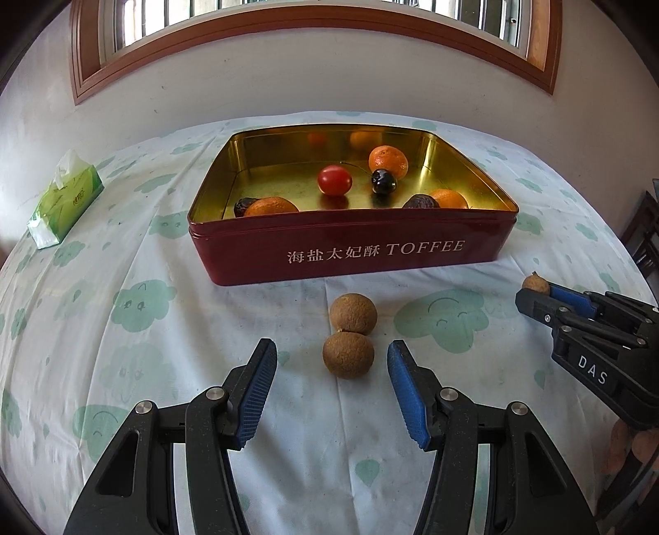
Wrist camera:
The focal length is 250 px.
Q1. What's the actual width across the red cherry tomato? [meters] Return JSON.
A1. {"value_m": 0.030}

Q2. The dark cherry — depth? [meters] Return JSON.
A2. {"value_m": 0.220}

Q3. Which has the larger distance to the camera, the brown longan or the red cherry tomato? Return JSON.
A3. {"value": "red cherry tomato"}

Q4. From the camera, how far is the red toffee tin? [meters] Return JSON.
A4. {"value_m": 0.153}

